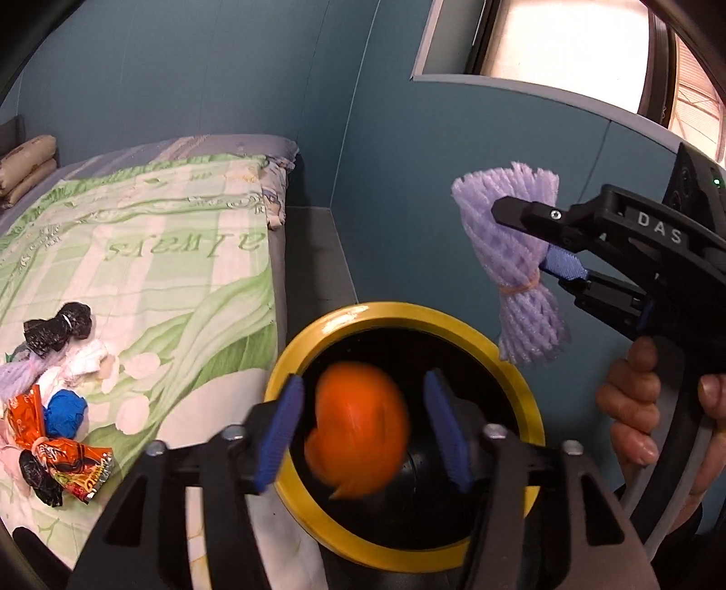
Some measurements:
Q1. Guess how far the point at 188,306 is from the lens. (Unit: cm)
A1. It's about 33.4 cm away.

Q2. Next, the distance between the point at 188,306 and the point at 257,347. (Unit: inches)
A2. It's about 4.9 in.

